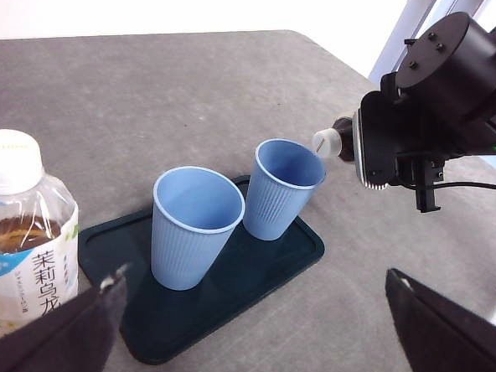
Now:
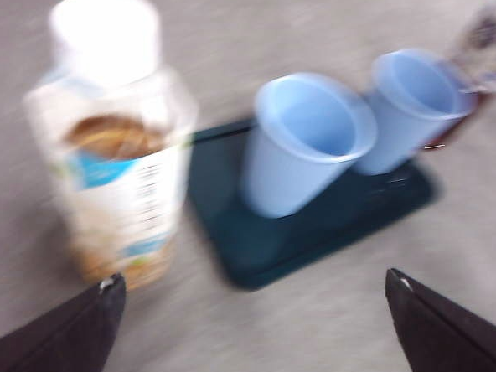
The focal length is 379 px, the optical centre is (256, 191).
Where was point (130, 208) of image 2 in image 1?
[28, 293]
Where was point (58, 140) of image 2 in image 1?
out of view
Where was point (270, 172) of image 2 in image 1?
[167, 248]
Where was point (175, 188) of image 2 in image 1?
[71, 272]
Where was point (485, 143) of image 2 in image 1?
[359, 204]
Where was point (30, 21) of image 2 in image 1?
out of view
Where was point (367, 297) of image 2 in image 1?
[269, 351]
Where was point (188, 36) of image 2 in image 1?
[92, 137]
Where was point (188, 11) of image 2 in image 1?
[92, 115]
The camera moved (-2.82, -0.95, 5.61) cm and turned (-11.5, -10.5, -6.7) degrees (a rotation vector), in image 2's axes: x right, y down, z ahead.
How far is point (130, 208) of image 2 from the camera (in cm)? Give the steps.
Match in image 1: (28, 293)
Lens distortion: small
Corrected for the turn = (28, 293) rotated by (11.5, 10.5, 6.7) degrees = (114, 189)
Shift in y = 189 − 208 = -19 px
Pixels from centre = 189 − 191 = -2 px
Depth = (focal length × move down − pixels from centre × move ahead) / shift = (379 × (-0.95) − (-2) × 5.61) / (-19) = (-360.05 − (-11.22)) / (-19) = -348.83 / (-19) = 18.4 cm
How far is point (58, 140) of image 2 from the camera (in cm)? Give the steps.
Match in image 1: out of view, so can't triangulate
Depth by eye ≈ 14.6 cm
